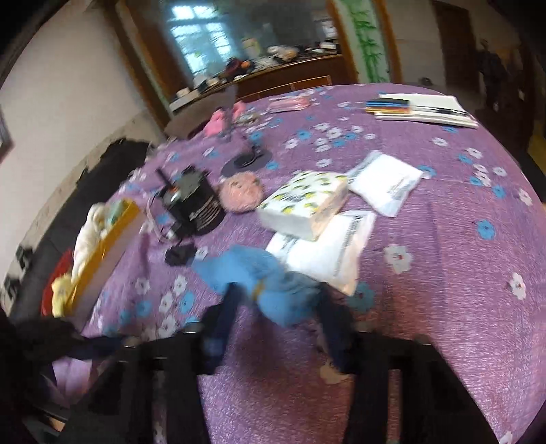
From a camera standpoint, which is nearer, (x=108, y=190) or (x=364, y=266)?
(x=364, y=266)

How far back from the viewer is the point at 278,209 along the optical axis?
174 mm

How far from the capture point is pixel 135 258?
0.827 ft

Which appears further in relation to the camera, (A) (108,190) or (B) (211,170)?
(A) (108,190)

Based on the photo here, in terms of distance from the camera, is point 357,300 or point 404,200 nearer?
point 357,300

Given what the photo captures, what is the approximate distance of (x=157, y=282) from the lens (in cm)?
20.9

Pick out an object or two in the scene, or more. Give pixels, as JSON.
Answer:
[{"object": "blue cloth", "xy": [273, 290]}]

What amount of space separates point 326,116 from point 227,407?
45.9cm

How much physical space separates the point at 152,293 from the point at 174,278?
0.109 feet

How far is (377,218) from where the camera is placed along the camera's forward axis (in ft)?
0.574

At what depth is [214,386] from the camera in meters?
0.121

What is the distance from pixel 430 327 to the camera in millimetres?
102

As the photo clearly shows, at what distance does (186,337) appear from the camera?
2.85 inches

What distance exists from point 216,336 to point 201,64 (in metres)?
1.726

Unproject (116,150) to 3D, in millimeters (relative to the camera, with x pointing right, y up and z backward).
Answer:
(-1165, 638, -1181)

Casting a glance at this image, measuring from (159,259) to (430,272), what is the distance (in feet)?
0.908

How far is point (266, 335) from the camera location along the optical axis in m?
0.139

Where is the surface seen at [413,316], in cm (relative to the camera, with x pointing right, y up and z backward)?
(9.4, -5.4, -11.3)
